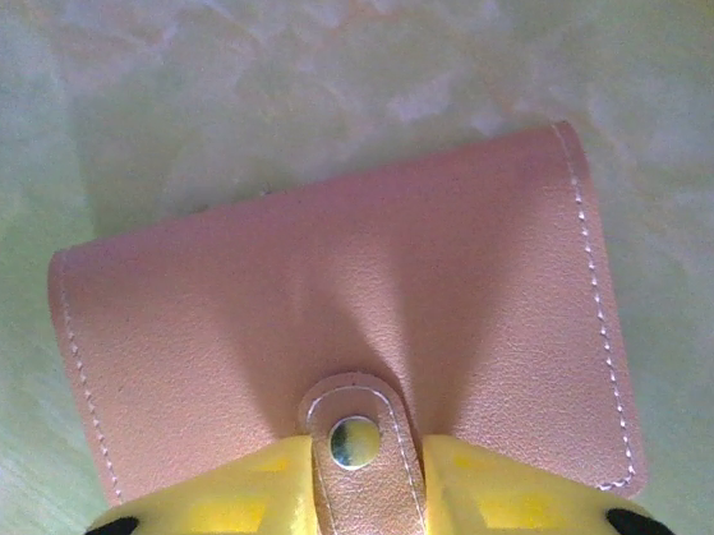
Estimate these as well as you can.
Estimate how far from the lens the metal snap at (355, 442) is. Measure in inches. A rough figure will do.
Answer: about 3 in
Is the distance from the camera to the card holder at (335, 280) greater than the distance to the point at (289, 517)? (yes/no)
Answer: yes
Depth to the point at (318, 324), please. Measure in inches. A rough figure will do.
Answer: about 4 in
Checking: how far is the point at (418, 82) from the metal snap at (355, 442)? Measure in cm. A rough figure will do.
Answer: about 7 cm
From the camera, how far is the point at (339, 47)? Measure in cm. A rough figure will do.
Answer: about 11 cm
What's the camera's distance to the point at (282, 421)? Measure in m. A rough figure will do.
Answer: about 0.09 m
